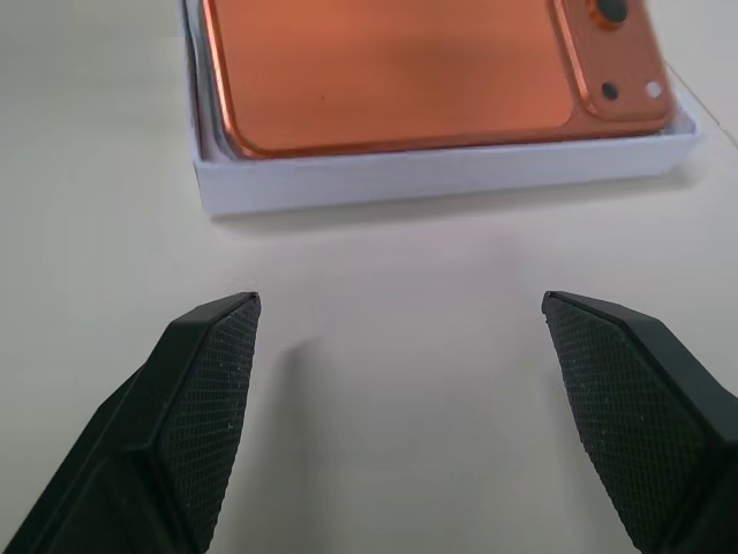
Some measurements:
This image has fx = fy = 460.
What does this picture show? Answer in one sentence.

An orange phone lies back-up in a shallow white box on a pale surface, with two black gripper fingers in the foreground.

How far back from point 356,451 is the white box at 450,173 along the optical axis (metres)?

~0.037 meters

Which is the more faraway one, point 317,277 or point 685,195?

Point 685,195

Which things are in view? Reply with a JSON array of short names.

["orange phone", "white box", "pale tabletop", "two black gripper fingers"]

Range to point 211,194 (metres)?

~0.129 meters

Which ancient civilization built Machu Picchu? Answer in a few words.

The Inca civilization

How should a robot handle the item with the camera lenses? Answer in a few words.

Grip gently by the edges, avoiding the lenses.

